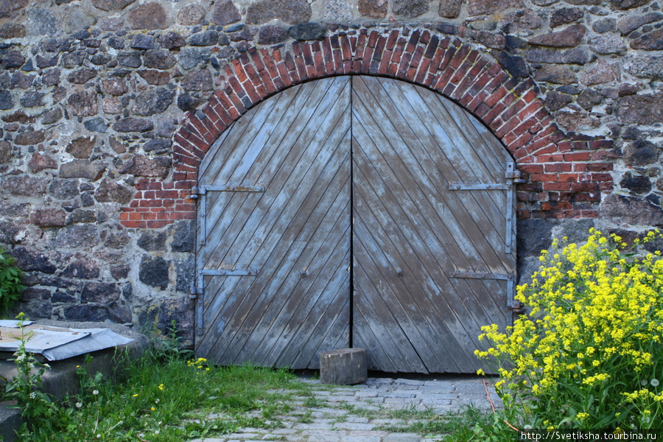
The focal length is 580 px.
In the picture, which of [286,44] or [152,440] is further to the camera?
[286,44]

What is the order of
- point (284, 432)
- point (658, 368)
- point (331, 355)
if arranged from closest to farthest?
1. point (658, 368)
2. point (284, 432)
3. point (331, 355)

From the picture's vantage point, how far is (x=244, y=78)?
198 inches

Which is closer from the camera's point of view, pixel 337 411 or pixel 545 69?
pixel 337 411

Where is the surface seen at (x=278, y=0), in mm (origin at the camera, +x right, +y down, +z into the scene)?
(-461, -1932, 5055)

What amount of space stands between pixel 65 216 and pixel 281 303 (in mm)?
2171

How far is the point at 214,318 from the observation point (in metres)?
5.06

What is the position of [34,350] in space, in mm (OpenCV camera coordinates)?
(-1836, 799, 3566)

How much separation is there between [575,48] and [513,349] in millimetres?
2828

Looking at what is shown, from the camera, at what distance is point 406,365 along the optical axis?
4852 millimetres

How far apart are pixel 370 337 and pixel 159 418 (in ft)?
6.39

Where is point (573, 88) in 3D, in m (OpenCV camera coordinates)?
(1.95, -1.07, 4.66)

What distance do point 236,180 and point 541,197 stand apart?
101 inches

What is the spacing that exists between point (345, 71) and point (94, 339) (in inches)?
114

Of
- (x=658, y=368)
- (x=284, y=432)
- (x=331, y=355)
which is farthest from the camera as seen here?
(x=331, y=355)

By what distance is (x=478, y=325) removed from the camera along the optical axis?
4.74 metres

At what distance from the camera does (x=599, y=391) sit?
273cm

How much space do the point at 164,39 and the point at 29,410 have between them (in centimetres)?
332

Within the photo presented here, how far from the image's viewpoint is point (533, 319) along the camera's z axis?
4.66 metres

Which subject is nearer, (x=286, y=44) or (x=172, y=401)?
(x=172, y=401)

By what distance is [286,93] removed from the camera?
502 centimetres

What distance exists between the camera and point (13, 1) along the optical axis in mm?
5520

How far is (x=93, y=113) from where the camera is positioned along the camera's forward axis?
17.3 ft
